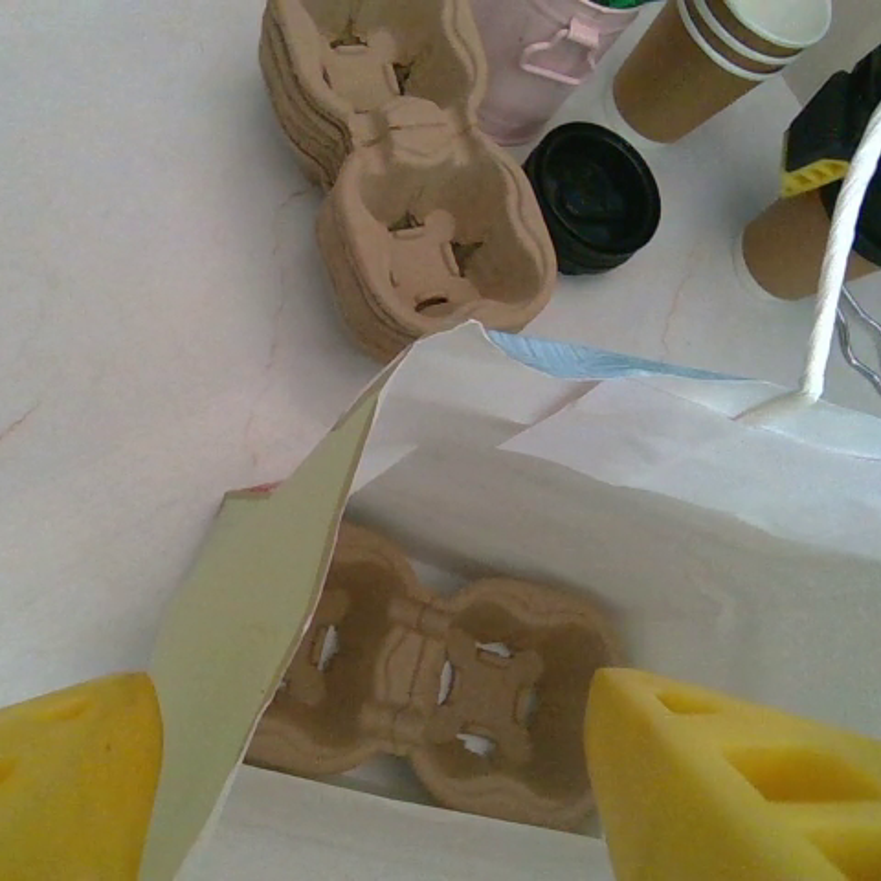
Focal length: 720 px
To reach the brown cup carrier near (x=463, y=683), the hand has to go right.
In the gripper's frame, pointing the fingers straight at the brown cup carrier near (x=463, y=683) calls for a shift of 47 mm to the right and 189 mm down.
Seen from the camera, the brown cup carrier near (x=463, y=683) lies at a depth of 354 mm.
